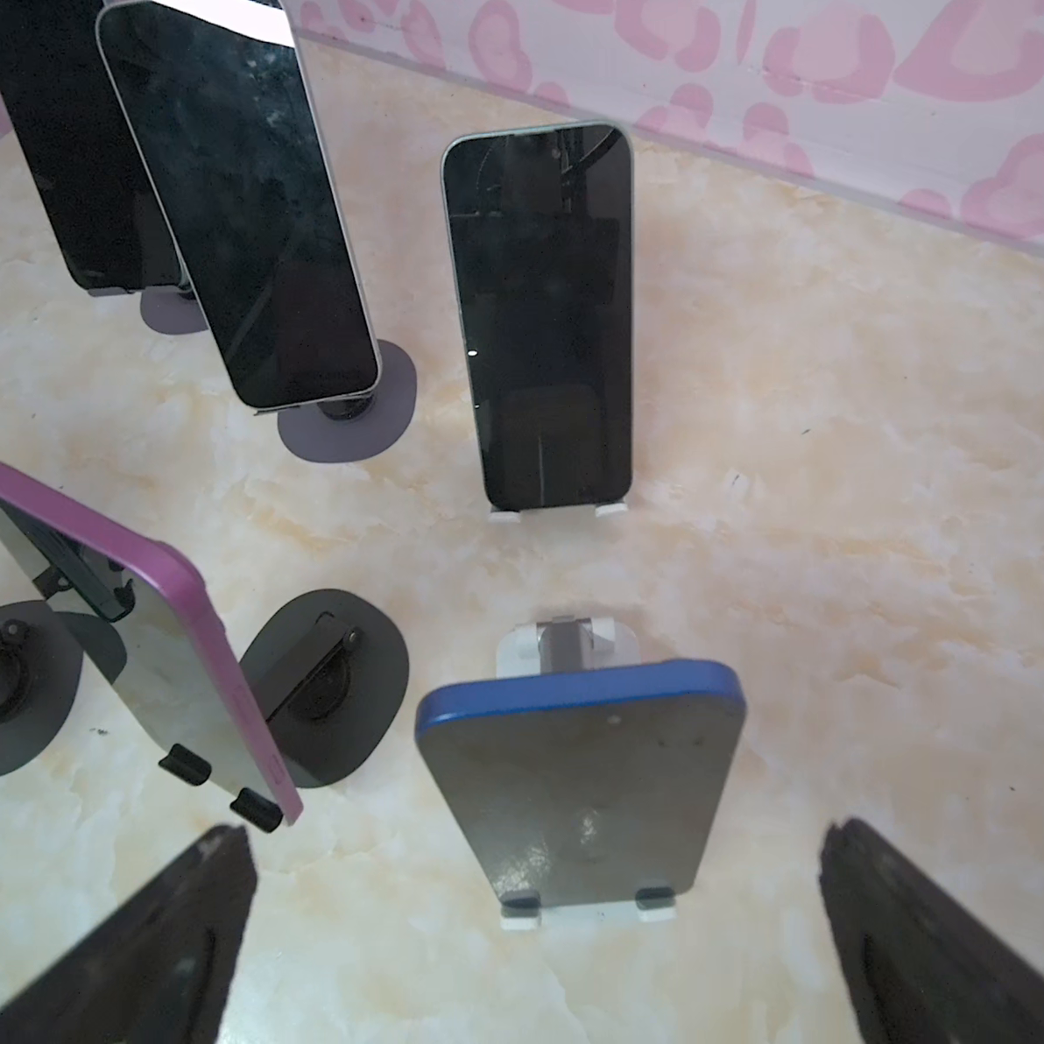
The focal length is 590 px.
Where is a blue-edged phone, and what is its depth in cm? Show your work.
Position in the image: (581, 765)
Edges: (446, 802), (728, 772)
Span in pixels = sqrt((728 - 446)^2 + (802 - 772)^2) = 284 px
Actual span: about 7.1 cm
Distance = focal length * actual span / span in pixels = 590 * 7.1 / 284 = 14.8 cm
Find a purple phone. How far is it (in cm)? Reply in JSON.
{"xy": [149, 625], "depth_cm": 14.6}
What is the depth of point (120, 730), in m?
0.28
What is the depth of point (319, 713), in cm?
27.3
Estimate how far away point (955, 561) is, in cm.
28.0
